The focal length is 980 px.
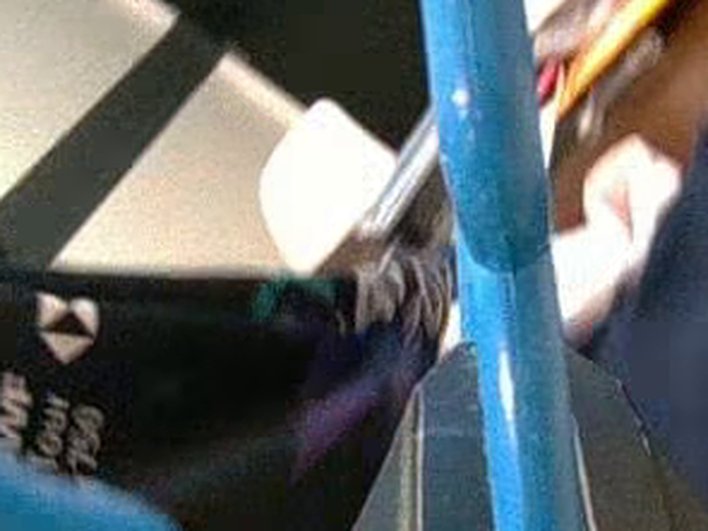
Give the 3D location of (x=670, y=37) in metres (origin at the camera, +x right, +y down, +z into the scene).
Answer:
(0.165, -0.119, 0.493)

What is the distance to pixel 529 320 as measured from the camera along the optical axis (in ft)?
0.230

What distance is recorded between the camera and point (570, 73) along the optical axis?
1.772ft

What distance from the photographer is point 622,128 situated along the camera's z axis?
1.568 ft

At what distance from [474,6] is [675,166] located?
14.16 inches

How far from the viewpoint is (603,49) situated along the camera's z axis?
516mm

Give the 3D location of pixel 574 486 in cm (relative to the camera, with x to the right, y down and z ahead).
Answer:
(1.6, 1.5, 6.8)

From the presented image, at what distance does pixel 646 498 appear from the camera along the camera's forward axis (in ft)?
0.252

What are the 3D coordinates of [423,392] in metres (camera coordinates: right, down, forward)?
(0.006, 0.011, 0.085)

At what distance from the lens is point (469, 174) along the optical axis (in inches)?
2.66

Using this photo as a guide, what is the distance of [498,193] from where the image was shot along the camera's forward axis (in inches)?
2.65

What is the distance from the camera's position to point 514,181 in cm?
6.7

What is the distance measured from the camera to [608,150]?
47.6 centimetres

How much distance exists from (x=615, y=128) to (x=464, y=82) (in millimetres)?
441

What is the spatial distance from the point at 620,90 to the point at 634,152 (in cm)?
7.9

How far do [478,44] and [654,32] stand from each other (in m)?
0.484

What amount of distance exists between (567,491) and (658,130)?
0.399m
